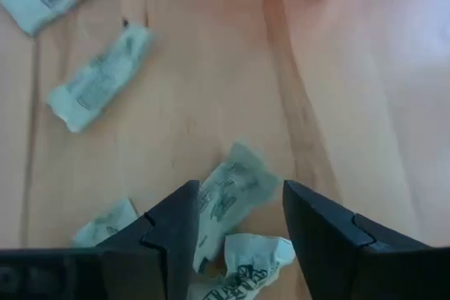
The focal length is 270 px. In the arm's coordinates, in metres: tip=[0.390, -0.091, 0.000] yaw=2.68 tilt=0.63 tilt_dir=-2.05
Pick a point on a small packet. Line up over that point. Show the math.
Small packet: at (79, 98)
Going straight down, the gripper lands at: (245, 196)
Offset right in the image ≈ -0.076 m
Offset up in the image ≈ 0.043 m
Image right, in the arm's axes = (cos(yaw), sin(yaw)) = (cos(2.68), sin(2.68)) = (-0.895, 0.445)
Image up, in the arm's axes = (-sin(yaw), cos(yaw)) = (-0.445, -0.895)
Move = offset right * image right + offset up * image up = -0.076 * (-0.895, 0.445) + 0.043 * (-0.445, -0.895) = (0.049, -0.072) m
Target = tip + move = (0.390, -0.091) + (0.049, -0.072) = (0.439, -0.163) m
Length of the move = sqrt(0.049^2 + (-0.072)^2) = 0.087 m
Already lined up (within 0.02 m)? 0.087 >= 0.02, so no
